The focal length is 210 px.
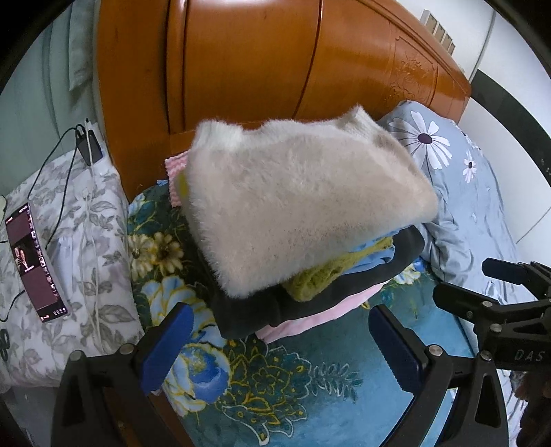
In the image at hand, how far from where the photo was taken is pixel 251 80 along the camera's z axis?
13.19 inches

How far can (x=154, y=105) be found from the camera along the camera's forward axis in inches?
11.39

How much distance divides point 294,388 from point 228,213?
0.910ft

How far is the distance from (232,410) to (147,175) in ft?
1.589

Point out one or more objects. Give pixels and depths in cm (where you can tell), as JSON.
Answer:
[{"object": "fluffy cream sweater", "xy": [292, 206], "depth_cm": 16.9}, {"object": "light-blue daisy quilt", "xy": [447, 172], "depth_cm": 42.8}, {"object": "lit phone", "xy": [34, 265]}, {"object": "olive-green knit", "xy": [316, 279], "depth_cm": 20.3}, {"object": "grey leaf-print pillow", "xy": [69, 258]}, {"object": "wooden headboard", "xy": [258, 62], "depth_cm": 30.5}]

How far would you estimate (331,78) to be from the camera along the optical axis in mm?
389

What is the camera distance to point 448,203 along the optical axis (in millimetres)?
421

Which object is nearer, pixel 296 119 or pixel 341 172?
pixel 341 172

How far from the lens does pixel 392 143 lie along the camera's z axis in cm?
26.3

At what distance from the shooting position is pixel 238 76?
318 mm

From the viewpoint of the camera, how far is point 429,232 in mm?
432

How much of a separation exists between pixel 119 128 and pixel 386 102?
2.405ft

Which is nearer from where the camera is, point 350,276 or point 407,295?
point 350,276

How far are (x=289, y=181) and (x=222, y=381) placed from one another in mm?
278

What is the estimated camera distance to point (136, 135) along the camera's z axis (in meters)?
0.314

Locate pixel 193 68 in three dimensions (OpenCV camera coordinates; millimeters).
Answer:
(-150, -309, 264)

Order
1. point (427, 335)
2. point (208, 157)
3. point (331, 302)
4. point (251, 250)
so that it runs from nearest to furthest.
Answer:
point (251, 250)
point (208, 157)
point (331, 302)
point (427, 335)

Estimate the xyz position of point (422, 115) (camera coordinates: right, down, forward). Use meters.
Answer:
(0.409, -0.350, 0.415)
